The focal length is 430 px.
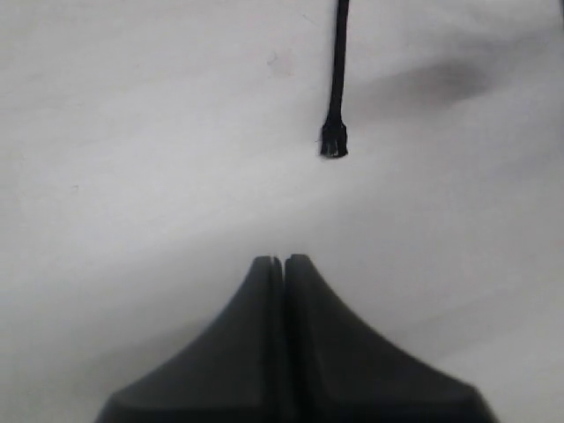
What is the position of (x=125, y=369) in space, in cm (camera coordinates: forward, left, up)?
(23.9, 8.4, -9.7)

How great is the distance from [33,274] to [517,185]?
0.953ft

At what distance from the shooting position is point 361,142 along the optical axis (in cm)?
26.6

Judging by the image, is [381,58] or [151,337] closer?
[151,337]

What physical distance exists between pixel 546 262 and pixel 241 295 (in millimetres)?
256

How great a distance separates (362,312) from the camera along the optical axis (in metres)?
0.259

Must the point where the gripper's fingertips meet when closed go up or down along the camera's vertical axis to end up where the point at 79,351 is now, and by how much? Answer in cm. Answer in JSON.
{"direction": "down", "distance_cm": 5.4}

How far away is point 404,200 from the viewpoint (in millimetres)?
267

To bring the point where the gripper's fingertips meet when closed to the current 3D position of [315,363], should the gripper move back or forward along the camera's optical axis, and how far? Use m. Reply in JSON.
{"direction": "back", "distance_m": 0.054}

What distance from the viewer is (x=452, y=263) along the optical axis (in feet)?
0.881

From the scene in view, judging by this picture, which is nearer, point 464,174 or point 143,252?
point 143,252

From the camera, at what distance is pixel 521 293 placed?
273mm

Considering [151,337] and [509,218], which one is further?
[509,218]

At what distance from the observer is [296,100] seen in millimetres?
262

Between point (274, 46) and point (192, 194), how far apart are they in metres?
0.102

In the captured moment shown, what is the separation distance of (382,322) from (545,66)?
197 mm

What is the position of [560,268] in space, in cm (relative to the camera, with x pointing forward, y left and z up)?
(27.8, -17.8, -4.8)

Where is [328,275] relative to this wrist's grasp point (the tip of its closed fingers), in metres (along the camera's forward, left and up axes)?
(0.138, -0.027, -0.018)

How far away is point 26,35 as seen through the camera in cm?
24.4

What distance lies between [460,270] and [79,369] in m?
0.226

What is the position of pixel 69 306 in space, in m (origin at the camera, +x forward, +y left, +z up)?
(0.237, 0.114, -0.062)

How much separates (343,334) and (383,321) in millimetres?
198

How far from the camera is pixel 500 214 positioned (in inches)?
10.83

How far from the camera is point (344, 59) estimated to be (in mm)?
268

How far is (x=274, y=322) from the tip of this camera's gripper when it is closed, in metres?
0.034
